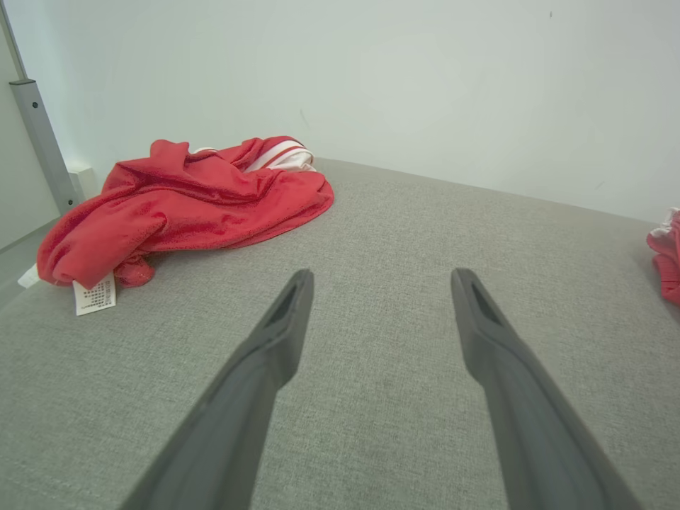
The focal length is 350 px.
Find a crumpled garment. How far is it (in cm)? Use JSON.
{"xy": [186, 205], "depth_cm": 28.0}
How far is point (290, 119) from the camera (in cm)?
69.7
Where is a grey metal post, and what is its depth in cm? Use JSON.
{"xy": [41, 135], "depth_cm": 70.4}
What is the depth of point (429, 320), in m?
0.26
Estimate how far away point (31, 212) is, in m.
0.73
